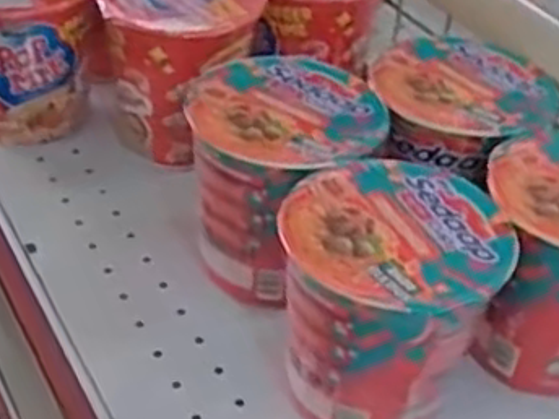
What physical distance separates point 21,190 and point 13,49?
90 mm

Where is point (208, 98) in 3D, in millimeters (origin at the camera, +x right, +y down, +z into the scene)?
(-38, -60, 528)

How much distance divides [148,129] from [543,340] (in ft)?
0.934

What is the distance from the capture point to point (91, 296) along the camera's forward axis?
0.562 m

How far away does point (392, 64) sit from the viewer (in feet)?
1.866

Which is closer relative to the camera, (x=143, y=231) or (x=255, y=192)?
(x=255, y=192)

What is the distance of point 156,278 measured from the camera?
22.29 inches

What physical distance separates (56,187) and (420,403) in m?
0.286

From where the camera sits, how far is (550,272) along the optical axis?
1.526ft

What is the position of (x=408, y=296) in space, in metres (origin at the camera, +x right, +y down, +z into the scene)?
(0.055, 0.037, 0.413)

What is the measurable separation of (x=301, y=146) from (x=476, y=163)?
0.101 metres

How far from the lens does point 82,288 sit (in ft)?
1.857

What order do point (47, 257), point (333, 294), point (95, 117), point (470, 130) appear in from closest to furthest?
1. point (333, 294)
2. point (470, 130)
3. point (47, 257)
4. point (95, 117)

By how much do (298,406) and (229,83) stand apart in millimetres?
178

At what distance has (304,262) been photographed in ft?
1.407

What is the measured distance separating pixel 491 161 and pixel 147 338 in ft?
0.687

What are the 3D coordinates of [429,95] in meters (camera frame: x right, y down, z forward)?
(0.084, -0.064, 0.552)

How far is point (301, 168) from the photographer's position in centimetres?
48.0

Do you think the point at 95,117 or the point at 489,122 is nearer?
the point at 489,122

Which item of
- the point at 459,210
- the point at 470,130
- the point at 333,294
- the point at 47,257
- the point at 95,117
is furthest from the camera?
the point at 95,117

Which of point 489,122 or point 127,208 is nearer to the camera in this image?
point 489,122

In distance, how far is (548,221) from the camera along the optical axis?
46.9cm

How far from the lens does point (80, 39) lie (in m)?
0.624
